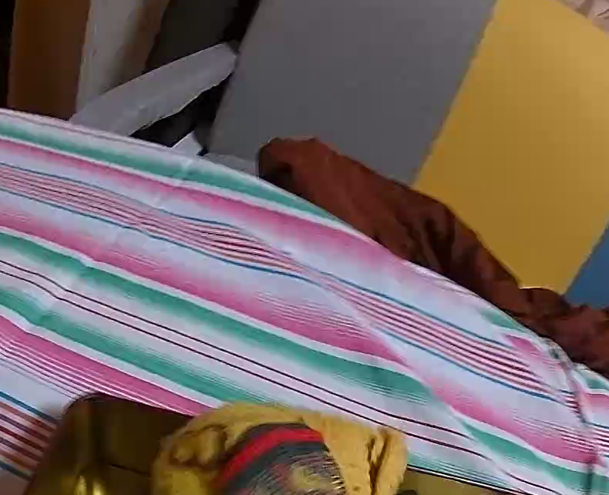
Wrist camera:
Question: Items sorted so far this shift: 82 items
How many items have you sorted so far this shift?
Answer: 82 items

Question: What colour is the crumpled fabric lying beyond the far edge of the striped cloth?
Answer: The crumpled fabric is reddish-brown.

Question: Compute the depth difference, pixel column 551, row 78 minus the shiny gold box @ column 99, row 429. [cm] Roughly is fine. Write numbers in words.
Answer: Fifty-nine centimetres

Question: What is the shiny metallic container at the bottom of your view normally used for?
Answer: It is normally used for holding or storing things.

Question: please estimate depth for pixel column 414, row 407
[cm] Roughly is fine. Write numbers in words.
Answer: Twenty-five centimetres

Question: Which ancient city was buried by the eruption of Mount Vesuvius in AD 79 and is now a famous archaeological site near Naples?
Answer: Pompeii was buried by the eruption of Mount Vesuvius in AD 79.

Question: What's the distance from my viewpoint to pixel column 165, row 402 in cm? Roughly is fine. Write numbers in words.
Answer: Twenty-one centimetres

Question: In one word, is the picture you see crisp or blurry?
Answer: Blurry

